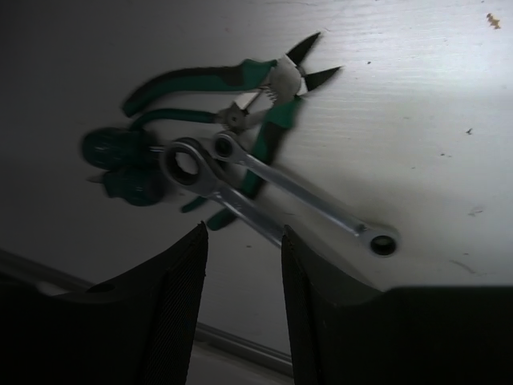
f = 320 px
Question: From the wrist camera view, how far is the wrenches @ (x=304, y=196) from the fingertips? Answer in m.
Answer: About 0.074 m

